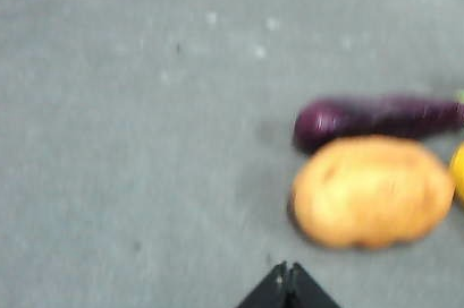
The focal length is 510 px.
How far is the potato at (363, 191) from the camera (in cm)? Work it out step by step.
Actual size ≈ 9.2 cm
Opposite edges: (290, 191), (454, 191)
Apparent size = 454 - 290 = 164 px
Distance from the camera = focal length * actual size / apparent size = 510 * 9.2 / 164 = 28.6 cm
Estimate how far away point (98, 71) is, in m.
0.416
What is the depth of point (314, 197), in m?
0.279
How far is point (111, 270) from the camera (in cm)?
26.4
